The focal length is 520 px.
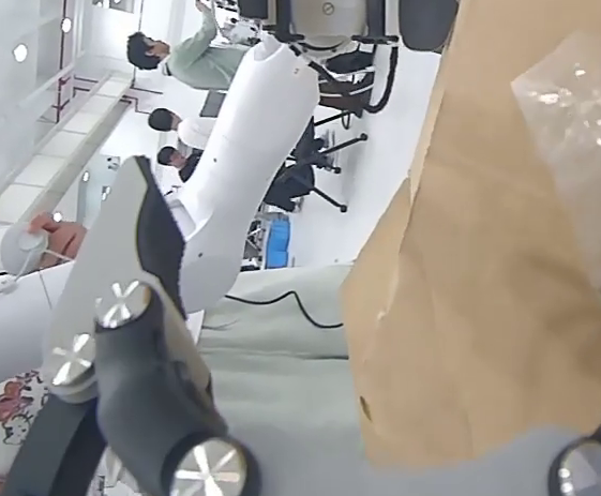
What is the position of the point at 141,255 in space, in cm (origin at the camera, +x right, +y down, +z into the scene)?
(-2.9, 0.1, 10.5)

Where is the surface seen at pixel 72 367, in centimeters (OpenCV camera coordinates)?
(-3.4, 1.8, 9.3)

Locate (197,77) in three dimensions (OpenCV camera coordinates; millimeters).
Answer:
(-614, -962, 2996)

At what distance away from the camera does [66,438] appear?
90 millimetres

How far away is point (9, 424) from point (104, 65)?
723.9 centimetres

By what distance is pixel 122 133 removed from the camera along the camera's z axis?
710.9 cm

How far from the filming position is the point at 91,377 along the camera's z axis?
0.301 ft

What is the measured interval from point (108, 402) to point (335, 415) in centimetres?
76.6

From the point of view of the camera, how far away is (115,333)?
0.088m

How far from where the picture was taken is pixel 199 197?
22.24 inches

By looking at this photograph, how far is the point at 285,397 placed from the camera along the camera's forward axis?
82.3 cm

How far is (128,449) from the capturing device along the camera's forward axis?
0.248ft

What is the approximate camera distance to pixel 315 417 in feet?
2.662

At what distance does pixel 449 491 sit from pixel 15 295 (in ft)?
1.865

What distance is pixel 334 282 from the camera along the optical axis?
89.2 centimetres
